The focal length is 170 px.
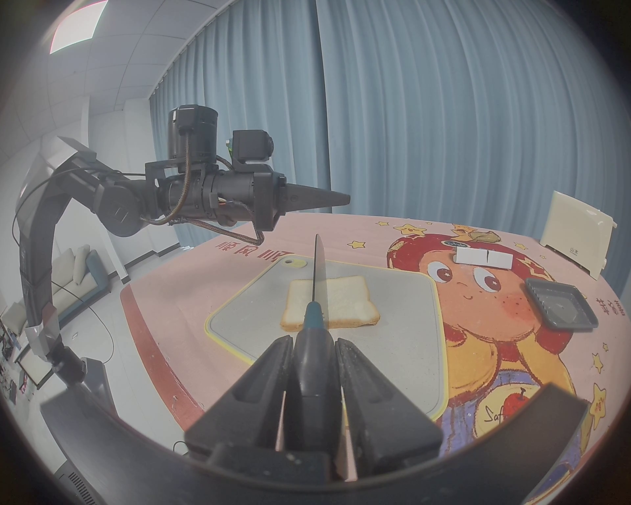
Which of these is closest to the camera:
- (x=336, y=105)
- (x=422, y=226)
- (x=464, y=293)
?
(x=464, y=293)

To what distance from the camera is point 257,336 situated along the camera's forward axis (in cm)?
16.2

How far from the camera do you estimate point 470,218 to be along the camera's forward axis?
744 mm

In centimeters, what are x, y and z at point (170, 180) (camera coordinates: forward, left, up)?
(14.2, 15.6, 7.7)

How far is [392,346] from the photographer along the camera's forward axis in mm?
137

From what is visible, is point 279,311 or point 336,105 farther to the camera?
point 336,105

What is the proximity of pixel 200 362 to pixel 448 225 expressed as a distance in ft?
1.959

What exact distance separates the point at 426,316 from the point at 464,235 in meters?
0.332

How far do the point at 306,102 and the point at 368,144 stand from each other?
18.66 inches

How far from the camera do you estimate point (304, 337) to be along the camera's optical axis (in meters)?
0.079

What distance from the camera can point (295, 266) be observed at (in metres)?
0.283

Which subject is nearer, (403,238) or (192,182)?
(192,182)

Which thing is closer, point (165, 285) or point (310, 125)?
point (165, 285)

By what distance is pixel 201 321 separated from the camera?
7.24 inches

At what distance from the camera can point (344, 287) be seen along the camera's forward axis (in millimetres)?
205

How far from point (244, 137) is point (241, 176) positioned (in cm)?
3.9

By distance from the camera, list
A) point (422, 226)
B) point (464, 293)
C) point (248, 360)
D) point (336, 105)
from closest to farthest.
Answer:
point (248, 360), point (464, 293), point (422, 226), point (336, 105)

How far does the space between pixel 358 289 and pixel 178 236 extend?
3538 mm

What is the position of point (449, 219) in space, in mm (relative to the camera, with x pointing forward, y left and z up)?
(810, -761, 185)

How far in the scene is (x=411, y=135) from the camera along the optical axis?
717mm

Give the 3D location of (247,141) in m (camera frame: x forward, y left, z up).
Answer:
(0.140, 0.066, 0.106)

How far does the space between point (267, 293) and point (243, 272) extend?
0.282 ft

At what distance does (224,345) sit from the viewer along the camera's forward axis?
0.502ft
